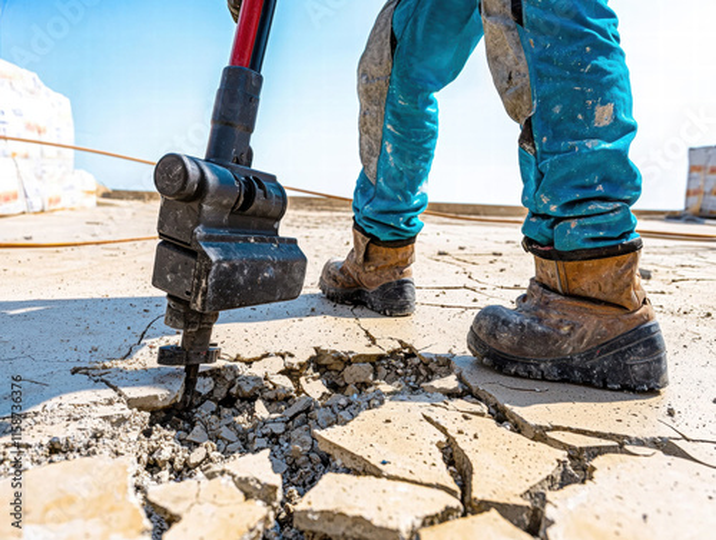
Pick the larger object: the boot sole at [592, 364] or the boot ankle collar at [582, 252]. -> The boot sole
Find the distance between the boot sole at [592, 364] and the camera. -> About 93.2 cm
